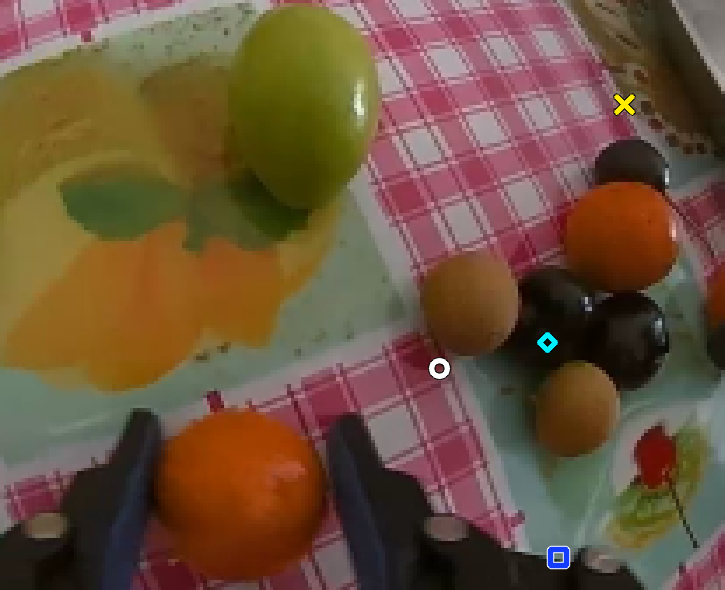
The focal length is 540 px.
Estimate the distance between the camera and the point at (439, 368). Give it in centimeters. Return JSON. {"result_cm": 14.6}
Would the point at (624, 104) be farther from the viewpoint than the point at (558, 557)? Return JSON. {"result": true}
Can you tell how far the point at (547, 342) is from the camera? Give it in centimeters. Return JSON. {"result_cm": 13.7}
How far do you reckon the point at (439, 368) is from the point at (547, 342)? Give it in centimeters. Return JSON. {"result_cm": 3.1}
